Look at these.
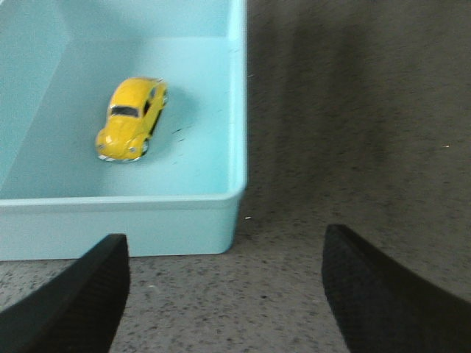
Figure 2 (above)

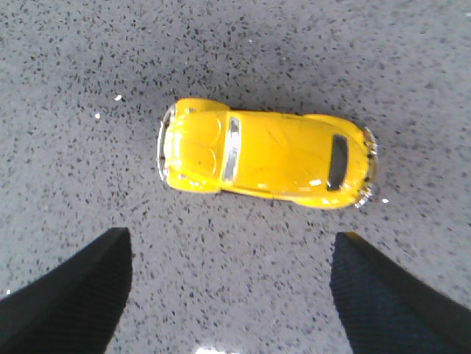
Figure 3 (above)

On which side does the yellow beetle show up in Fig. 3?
Right.
